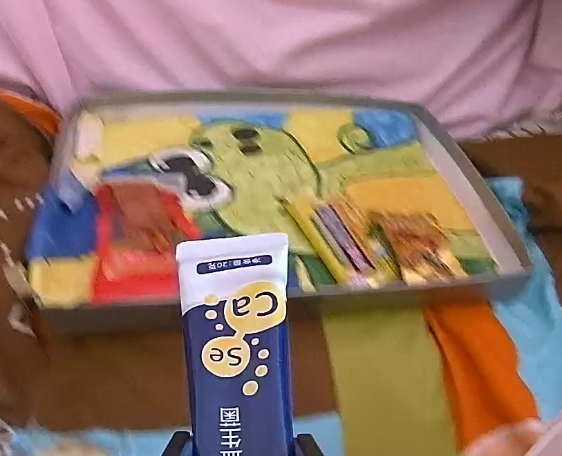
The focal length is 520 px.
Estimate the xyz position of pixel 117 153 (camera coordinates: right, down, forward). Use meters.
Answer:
(-0.142, -0.070, 0.440)

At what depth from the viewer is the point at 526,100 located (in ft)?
1.79

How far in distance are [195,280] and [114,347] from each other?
21.8 centimetres

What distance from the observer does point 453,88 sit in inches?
20.88

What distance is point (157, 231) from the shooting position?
33.7 cm

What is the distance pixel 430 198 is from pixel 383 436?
0.763ft

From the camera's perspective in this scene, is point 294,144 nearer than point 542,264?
No

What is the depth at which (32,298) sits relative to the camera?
294 mm

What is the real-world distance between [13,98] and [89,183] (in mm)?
105

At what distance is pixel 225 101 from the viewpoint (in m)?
0.49

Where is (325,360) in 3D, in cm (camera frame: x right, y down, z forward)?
(2.8, 8.1, 31.2)

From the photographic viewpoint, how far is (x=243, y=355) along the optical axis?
113 mm

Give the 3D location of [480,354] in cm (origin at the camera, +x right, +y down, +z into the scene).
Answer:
(13.7, 8.1, 32.6)

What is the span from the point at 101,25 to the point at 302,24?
0.613 ft

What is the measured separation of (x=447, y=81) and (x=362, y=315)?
317mm

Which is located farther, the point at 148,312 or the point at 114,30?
the point at 114,30

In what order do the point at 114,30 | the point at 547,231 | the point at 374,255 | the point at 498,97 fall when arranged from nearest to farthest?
the point at 374,255 → the point at 547,231 → the point at 114,30 → the point at 498,97

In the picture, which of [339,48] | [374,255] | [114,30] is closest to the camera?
[374,255]

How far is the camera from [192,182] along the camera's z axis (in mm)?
423

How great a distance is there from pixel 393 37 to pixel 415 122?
3.63 inches

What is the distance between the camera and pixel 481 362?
0.32 m

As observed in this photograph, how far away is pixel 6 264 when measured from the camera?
0.951 feet

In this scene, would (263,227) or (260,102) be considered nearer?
(263,227)
